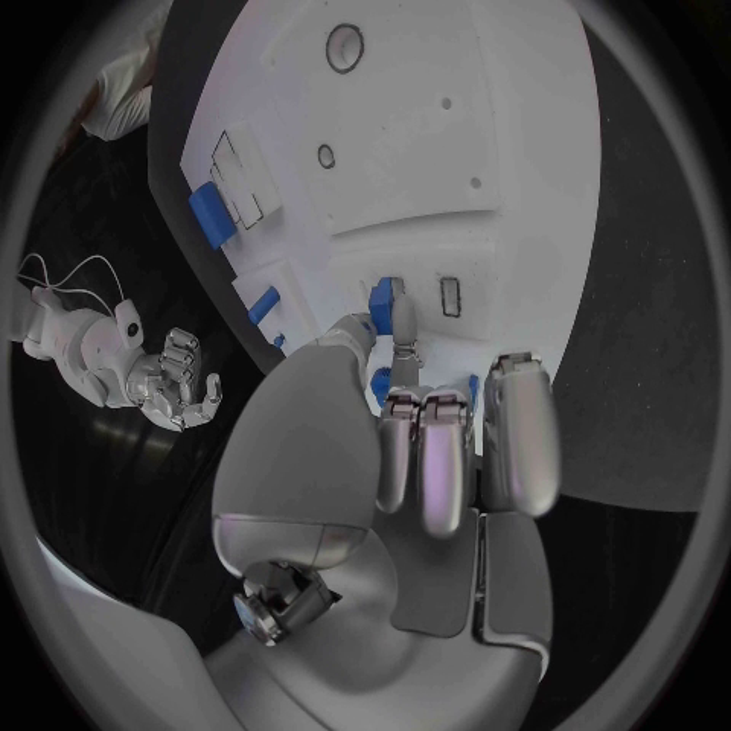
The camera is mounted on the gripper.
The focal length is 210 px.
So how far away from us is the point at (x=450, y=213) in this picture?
About 9.4 centimeters
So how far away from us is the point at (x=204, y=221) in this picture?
About 15.9 centimeters
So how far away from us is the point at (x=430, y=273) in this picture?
About 11.5 centimeters
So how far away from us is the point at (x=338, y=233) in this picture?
About 13.8 centimeters
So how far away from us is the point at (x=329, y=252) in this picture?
About 15.3 centimeters
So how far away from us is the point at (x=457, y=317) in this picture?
About 12.4 centimeters
